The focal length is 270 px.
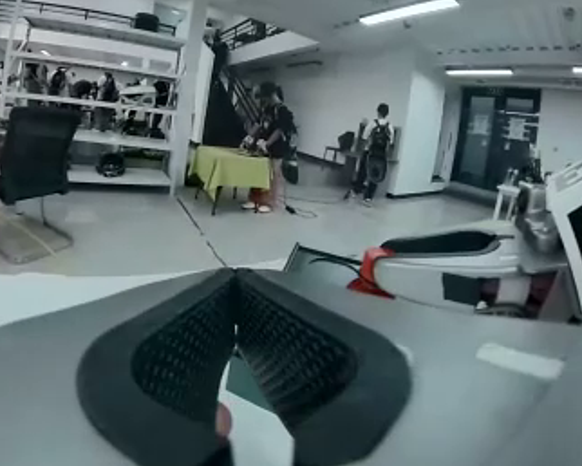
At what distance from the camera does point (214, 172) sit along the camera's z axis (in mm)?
2588

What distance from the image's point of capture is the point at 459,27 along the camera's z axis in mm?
3126

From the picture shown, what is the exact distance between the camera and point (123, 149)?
3104mm

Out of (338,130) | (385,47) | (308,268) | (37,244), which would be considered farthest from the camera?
(338,130)

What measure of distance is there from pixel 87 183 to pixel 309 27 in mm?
4208

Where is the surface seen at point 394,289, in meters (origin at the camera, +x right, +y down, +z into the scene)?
(0.069, 0.039, 0.189)

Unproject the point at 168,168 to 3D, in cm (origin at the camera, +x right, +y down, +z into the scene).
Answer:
(-157.7, -77.5, 325.5)

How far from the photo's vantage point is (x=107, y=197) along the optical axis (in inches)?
100.15

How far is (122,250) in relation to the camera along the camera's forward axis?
185.0 cm

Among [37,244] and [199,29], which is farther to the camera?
[199,29]

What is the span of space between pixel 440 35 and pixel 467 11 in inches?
38.19

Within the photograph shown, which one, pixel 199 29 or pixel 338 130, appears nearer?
pixel 199 29

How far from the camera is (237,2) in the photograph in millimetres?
2924

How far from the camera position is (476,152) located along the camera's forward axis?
5458mm

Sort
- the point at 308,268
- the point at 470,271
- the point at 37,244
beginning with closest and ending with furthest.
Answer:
the point at 470,271 → the point at 308,268 → the point at 37,244

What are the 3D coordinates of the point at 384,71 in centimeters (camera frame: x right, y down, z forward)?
(187.8, -288.2, 448.5)

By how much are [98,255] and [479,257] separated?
2112 mm

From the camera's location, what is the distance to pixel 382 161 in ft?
15.092

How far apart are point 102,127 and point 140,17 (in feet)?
4.946

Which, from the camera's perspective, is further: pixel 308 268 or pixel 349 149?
pixel 349 149

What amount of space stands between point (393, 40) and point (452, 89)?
204.4 cm

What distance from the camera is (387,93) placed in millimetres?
4589

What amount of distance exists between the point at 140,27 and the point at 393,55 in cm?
438.2
